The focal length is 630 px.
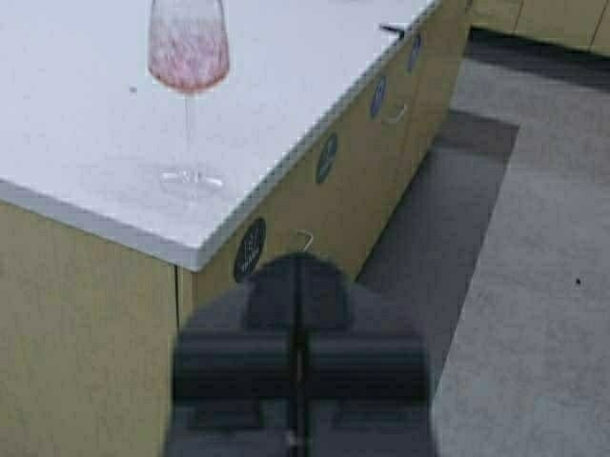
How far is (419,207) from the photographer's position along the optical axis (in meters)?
2.195

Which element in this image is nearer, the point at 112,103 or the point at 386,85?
the point at 112,103

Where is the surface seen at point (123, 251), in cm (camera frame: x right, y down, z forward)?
(-20.3, 0.6, 69.7)

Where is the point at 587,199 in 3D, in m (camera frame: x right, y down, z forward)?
(1.029, -0.172, 2.309)

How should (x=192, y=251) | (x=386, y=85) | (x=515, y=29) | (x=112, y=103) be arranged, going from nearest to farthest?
1. (x=192, y=251)
2. (x=112, y=103)
3. (x=386, y=85)
4. (x=515, y=29)

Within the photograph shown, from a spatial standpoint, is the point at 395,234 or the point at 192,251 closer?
the point at 192,251

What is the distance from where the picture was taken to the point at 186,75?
60.2 cm

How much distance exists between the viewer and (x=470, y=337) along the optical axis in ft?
5.632

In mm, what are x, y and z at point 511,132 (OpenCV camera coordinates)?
(868, -483, 2677)

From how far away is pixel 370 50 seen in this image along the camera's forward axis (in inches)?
42.21

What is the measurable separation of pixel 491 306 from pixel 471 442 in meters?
0.485

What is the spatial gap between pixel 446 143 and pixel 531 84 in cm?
84.7

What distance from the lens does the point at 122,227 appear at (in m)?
0.647

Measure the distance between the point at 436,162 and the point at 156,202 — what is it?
1.910 metres

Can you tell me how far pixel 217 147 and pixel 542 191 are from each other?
6.055 feet

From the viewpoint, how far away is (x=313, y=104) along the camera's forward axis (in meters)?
0.887

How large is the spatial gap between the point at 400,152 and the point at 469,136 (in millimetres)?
939

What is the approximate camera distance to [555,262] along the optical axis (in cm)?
200.4

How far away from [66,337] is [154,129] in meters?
0.316

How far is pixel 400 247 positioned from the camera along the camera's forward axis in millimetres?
2010

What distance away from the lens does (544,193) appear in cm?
231.9

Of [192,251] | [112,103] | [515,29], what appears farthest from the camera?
[515,29]
